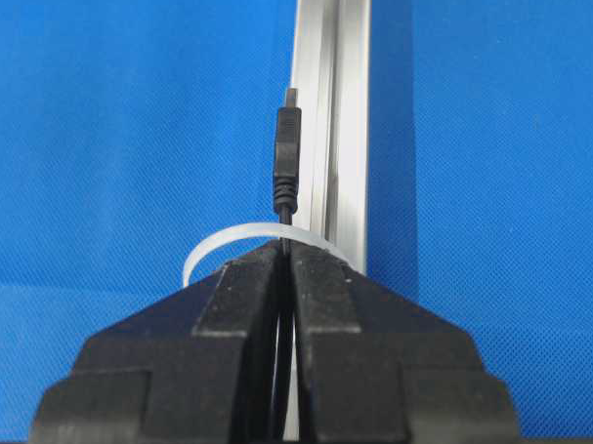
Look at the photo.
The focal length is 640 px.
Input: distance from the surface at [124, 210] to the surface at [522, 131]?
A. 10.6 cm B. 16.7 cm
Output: B.
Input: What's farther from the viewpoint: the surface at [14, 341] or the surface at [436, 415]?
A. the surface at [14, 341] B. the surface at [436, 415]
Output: A.
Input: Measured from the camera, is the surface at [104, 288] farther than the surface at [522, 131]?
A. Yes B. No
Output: B.
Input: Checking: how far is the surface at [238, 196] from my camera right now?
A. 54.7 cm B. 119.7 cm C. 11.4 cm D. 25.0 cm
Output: D.
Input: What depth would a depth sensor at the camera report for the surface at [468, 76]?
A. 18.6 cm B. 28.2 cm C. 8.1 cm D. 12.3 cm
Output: B.
